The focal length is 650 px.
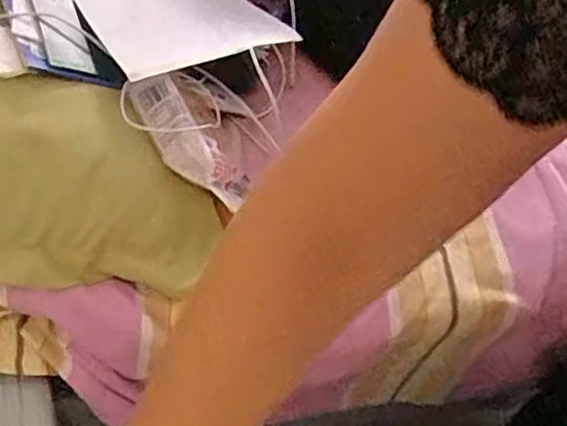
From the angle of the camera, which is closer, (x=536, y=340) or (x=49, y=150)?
(x=49, y=150)

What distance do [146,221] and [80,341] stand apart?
0.422 feet

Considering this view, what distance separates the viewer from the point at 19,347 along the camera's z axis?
0.587 meters

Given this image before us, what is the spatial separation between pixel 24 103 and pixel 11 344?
22.5 cm

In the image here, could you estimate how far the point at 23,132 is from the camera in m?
0.545

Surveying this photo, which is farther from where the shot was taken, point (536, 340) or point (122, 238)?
point (536, 340)

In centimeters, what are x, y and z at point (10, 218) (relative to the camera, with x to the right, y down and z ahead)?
(-24.1, 0.6, 54.6)

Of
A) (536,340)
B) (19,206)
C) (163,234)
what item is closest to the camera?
(19,206)

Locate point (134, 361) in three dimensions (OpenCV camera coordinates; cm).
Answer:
(-14.5, 14.3, 62.1)

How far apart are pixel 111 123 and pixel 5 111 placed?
99mm

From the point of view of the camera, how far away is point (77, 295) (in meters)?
0.590

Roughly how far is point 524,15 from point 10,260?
0.473 meters

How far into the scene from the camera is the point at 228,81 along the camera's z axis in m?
0.775

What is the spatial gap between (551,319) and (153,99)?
46.3cm

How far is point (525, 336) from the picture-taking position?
2.379ft

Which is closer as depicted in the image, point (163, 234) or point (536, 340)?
point (163, 234)

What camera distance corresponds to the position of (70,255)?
1.880 ft

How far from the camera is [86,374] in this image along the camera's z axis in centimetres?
60.6

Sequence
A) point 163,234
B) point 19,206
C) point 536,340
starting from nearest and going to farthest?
point 19,206 < point 163,234 < point 536,340

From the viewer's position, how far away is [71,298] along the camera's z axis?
1.930 ft

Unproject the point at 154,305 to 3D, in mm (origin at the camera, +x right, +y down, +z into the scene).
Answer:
(-121, 86, 599)

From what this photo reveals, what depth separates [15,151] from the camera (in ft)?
1.768

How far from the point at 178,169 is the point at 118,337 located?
171 millimetres
